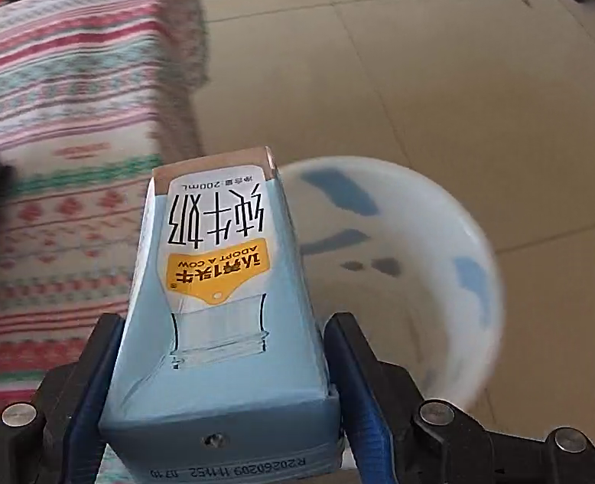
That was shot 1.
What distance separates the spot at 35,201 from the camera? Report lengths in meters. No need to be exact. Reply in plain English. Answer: Roughly 0.27 m.
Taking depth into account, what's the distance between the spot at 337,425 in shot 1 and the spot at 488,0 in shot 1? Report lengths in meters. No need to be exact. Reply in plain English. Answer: About 1.06 m.
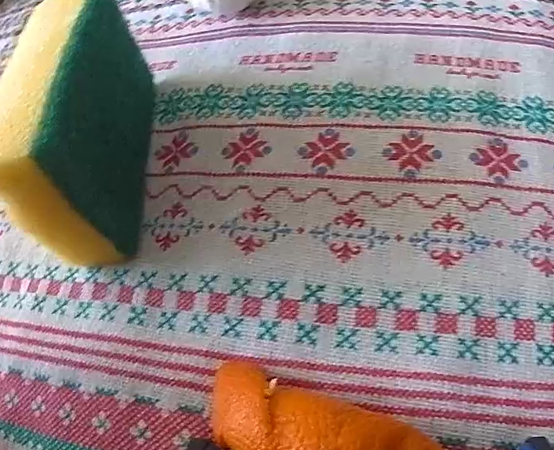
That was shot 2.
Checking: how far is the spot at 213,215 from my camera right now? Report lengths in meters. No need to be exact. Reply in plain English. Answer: Depth: 0.16 m.
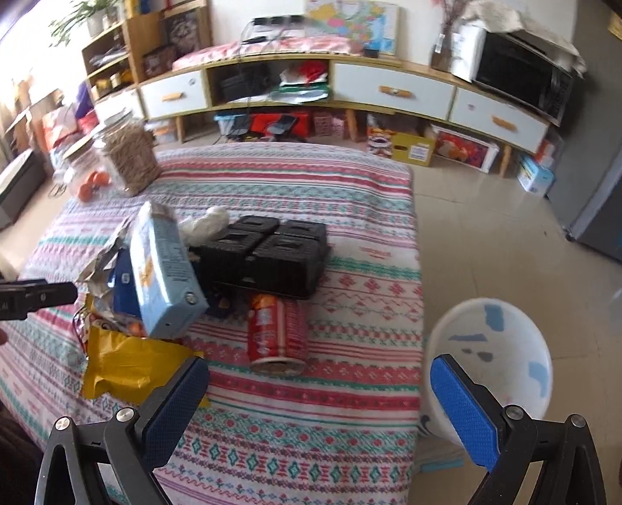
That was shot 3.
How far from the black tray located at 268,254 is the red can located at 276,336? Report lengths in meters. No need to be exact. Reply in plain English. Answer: Straight line: 0.06 m.
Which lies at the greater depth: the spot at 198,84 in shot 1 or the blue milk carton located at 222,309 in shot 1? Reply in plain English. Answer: The farther one is the spot at 198,84 in shot 1.
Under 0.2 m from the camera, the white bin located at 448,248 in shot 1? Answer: No
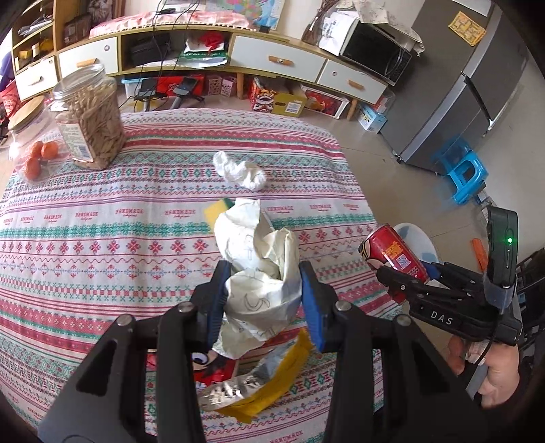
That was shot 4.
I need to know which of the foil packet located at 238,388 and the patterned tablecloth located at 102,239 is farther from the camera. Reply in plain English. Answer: The patterned tablecloth, by depth.
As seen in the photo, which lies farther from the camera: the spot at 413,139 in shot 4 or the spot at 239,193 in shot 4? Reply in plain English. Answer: The spot at 413,139 in shot 4.
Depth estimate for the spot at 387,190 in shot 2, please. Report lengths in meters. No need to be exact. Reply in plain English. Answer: 0.15 m, roughly.
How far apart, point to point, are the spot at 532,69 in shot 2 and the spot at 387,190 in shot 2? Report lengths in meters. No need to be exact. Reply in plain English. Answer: Around 0.08 m, point to point.
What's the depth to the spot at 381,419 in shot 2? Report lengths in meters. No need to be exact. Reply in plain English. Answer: I'd say 0.10 m.
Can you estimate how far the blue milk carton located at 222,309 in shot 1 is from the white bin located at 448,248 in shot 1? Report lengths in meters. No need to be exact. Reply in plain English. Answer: ~0.23 m
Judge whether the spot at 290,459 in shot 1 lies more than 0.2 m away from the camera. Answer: No
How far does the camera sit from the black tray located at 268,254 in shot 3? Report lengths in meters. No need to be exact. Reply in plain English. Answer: Its depth is about 0.21 m.
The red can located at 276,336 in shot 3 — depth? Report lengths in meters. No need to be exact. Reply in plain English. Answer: The camera is 0.19 m from the red can located at 276,336 in shot 3.
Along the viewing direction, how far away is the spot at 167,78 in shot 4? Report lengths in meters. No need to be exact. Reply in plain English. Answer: About 0.76 m from the camera.
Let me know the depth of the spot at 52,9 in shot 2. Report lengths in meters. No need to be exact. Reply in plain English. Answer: I'd estimate 0.15 m.
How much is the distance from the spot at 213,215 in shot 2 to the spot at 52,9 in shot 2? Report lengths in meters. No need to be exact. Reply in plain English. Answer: They're about 0.10 m apart.
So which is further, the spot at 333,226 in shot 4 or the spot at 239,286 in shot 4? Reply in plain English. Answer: Probably the spot at 333,226 in shot 4.
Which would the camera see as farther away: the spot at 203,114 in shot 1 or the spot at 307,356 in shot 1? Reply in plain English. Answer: Looks like the spot at 203,114 in shot 1.
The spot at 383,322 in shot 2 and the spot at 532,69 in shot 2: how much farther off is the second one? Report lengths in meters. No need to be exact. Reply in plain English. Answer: Around 0.03 m deeper.
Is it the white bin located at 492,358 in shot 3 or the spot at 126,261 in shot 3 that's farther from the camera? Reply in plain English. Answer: The white bin located at 492,358 in shot 3.
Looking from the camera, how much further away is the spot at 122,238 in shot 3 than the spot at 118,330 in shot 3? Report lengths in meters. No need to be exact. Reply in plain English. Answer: 0.03 m more distance.
